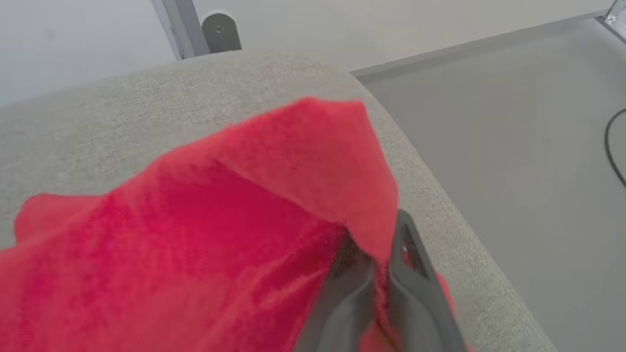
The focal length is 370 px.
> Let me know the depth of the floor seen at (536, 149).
598 mm
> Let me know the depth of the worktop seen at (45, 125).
289 mm
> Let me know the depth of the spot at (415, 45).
640 mm
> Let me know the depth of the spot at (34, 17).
381 mm
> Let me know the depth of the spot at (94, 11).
397 mm
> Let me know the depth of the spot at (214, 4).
458 mm
